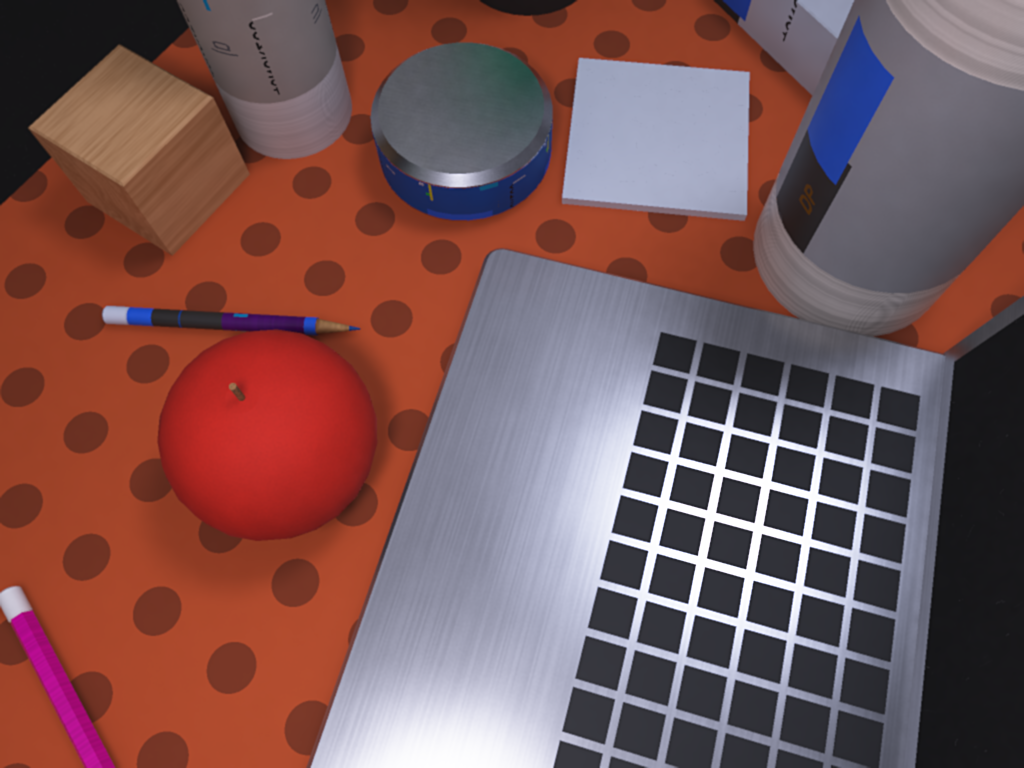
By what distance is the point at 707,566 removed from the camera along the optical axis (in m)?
0.333

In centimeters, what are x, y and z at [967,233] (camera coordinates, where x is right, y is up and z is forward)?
(16.5, 5.4, 30.9)

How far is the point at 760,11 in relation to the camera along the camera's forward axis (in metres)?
0.438

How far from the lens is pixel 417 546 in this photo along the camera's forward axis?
338mm

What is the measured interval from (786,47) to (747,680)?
31.0cm

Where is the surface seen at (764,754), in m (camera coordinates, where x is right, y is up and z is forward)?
(0.090, -0.132, 0.306)

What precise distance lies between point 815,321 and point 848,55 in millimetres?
130

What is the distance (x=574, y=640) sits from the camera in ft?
1.061

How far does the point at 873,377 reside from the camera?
1.194 ft

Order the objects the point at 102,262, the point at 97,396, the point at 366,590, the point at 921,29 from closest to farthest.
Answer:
the point at 921,29, the point at 366,590, the point at 97,396, the point at 102,262

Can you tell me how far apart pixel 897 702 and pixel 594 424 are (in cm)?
15.2

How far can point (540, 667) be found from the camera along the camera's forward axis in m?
0.320

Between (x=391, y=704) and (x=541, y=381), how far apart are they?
0.463 ft

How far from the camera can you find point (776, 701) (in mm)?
313

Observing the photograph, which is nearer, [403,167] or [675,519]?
[675,519]

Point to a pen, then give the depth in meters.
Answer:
(219, 320), 0.384 meters

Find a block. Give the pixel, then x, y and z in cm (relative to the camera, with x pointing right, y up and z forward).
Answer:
(143, 148), at (-15.6, 10.0, 36.2)

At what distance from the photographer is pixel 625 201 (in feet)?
1.343

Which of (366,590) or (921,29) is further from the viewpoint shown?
(366,590)
